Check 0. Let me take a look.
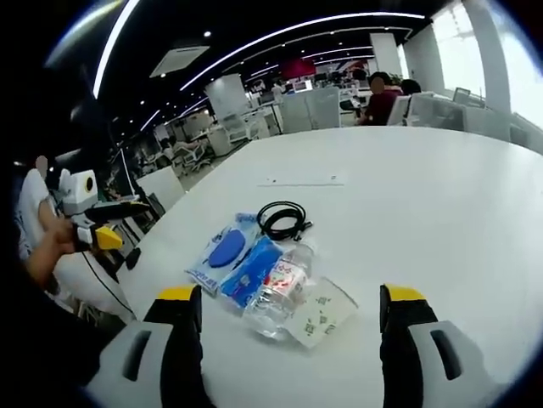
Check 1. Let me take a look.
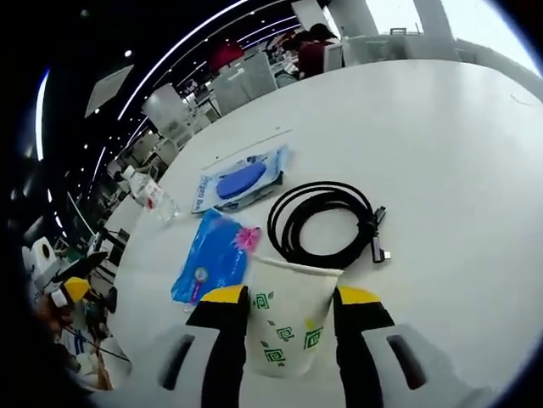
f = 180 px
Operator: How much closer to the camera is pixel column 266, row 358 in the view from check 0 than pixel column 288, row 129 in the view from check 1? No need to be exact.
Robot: 8 inches
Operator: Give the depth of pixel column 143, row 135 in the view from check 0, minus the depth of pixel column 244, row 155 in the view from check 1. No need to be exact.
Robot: 143 inches
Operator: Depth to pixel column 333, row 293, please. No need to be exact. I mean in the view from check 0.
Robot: ~8 inches
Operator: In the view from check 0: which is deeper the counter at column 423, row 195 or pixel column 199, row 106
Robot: pixel column 199, row 106
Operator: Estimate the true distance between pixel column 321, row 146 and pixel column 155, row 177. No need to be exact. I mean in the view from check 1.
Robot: ~167 inches
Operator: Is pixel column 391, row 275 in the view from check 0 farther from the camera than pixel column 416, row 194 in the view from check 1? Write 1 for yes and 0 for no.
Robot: 1
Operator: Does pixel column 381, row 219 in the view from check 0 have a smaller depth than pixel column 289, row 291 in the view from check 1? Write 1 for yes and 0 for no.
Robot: 0
